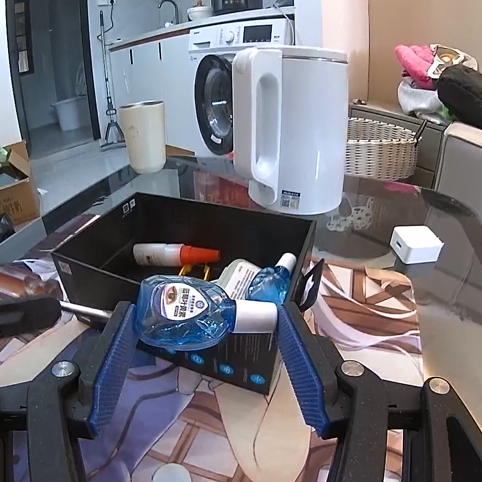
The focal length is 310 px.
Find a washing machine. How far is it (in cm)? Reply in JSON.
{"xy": [213, 45], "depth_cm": 126.6}
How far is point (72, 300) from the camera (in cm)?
23.5
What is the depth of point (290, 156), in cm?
37.4
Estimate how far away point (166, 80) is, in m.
1.788
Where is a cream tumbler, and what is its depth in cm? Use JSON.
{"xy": [140, 121], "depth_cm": 50.8}
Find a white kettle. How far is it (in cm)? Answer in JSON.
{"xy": [289, 93], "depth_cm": 33.6}
